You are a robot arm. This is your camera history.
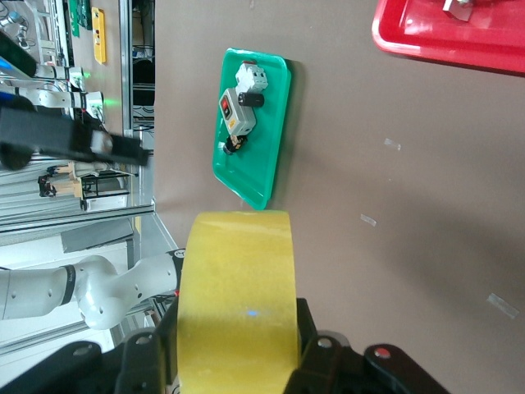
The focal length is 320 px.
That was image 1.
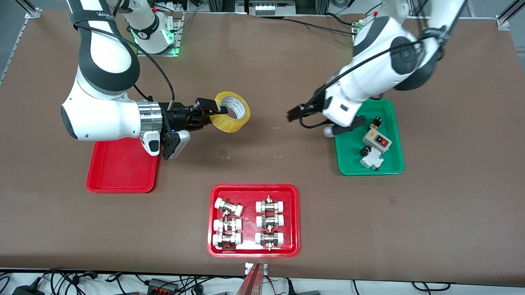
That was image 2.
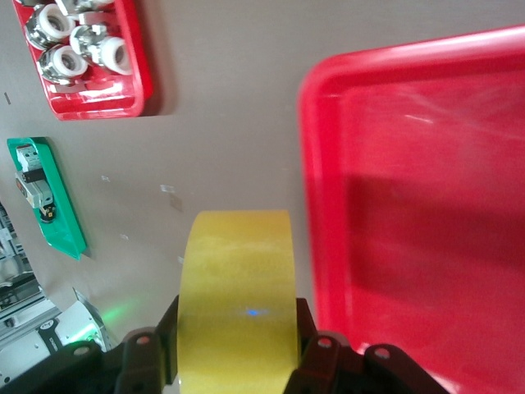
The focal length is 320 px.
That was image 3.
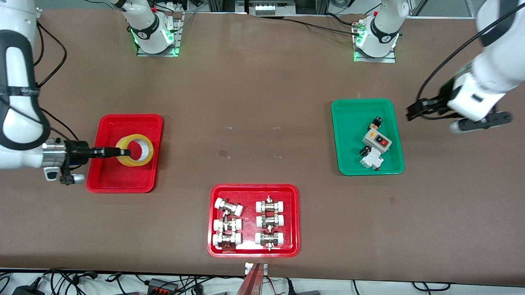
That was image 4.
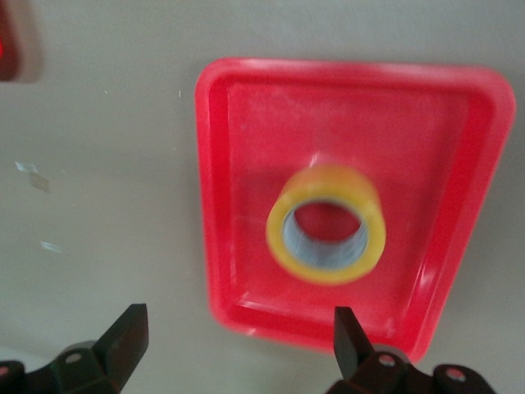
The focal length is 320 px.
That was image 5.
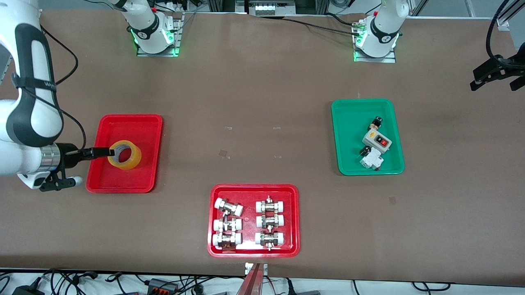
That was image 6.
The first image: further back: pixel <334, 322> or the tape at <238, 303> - Pixel <334, 322>.
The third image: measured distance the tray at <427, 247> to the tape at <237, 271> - 0.193 meters.
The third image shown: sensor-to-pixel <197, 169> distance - 0.419 meters.
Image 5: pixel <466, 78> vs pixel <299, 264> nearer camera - Pixel <466, 78>.
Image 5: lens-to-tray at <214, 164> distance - 0.327 meters.
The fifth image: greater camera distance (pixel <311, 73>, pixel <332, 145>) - Pixel <332, 145>.
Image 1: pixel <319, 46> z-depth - 0.560 meters.
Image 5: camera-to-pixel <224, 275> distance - 0.398 meters.
